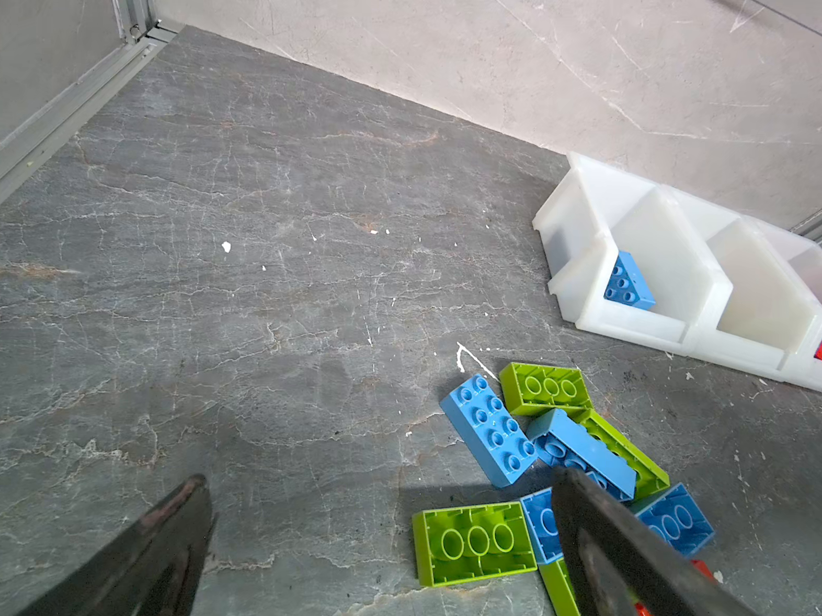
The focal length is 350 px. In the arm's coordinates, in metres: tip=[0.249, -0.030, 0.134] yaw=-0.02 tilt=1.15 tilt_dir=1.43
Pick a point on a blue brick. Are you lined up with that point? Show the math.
Blue brick: at (504, 451)
Where the gripper would land if lowered straight down: (323, 548)
Gap right in the picture ≈ 0.112 m
Gap up in the picture ≈ 0.050 m
Picture right, in the arm's axes = (cos(yaw), sin(yaw)) = (cos(-0.02), sin(-0.02)) = (1.000, -0.020)
Picture up, in the arm's axes = (-sin(yaw), cos(yaw)) = (0.020, 1.000)
Move = gap right · picture right + gap up · picture up = 0.112 · (1.000, -0.020) + 0.050 · (0.020, 1.000) = (0.113, 0.048) m
Goal = tip + move = (0.249, -0.030) + (0.113, 0.048) = (0.362, 0.018) m
Distance to move = √(0.113² + 0.048²) = 0.123 m
Lined up (within 0.02 m)? 0.123 ≥ 0.02, so no
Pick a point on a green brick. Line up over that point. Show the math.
Green brick: at (539, 388)
Where the gripper would land if lowered straight down: (323, 548)
Gap right in the picture ≈ 0.150 m
Gap up in the picture ≈ 0.094 m
Picture right, in the arm's axes = (cos(yaw), sin(yaw)) = (cos(-0.02), sin(-0.02)) = (1.000, -0.020)
Picture up, in the arm's axes = (-sin(yaw), cos(yaw)) = (0.020, 1.000)
Move = gap right · picture right + gap up · picture up = 0.150 · (1.000, -0.020) + 0.094 · (0.020, 1.000) = (0.152, 0.091) m
Goal = tip + move = (0.249, -0.030) + (0.152, 0.091) = (0.401, 0.061) m
Distance to move = √(0.152² + 0.091²) = 0.177 m
Lined up before the move (within 0.02 m)? 0.177 ≥ 0.02, so no
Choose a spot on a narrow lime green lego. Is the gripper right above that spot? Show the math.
Narrow lime green lego: at (472, 543)
Where the gripper would land if lowered straight down: (323, 548)
Gap right in the picture ≈ 0.085 m
Gap up in the picture ≈ 0.003 m
Picture right, in the arm's axes = (cos(yaw), sin(yaw)) = (cos(-0.02), sin(-0.02)) = (1.000, -0.020)
Picture up, in the arm's axes = (-sin(yaw), cos(yaw)) = (0.020, 1.000)
Move = gap right · picture right + gap up · picture up = 0.085 · (1.000, -0.020) + 0.003 · (0.020, 1.000) = (0.085, 0.001) m
Goal = tip + move = (0.249, -0.030) + (0.085, 0.001) = (0.334, -0.029) m
Distance to move = √(0.085² + 0.001²) = 0.085 m
Lined up (within 0.02 m)? 0.085 ≥ 0.02, so no
